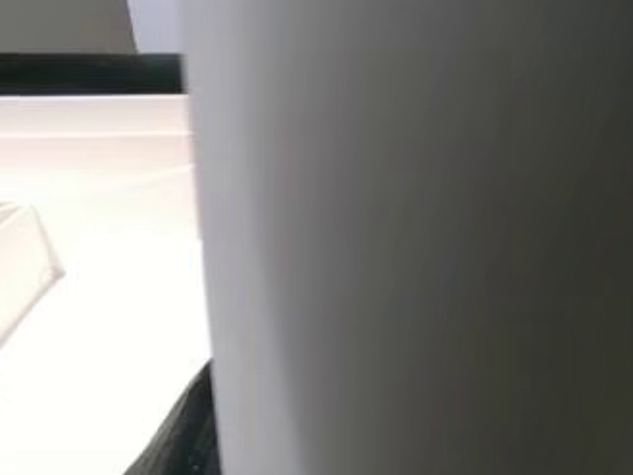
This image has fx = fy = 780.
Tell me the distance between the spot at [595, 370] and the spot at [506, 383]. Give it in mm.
6 millimetres

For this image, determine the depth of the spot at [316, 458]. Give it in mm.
60 millimetres

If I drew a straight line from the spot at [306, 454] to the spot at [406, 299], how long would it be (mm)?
16 millimetres

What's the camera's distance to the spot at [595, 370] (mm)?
52 millimetres

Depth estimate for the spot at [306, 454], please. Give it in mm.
61 millimetres

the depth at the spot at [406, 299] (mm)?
55 millimetres

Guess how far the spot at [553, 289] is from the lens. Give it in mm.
51 millimetres

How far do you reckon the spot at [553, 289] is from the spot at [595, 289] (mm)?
3 millimetres

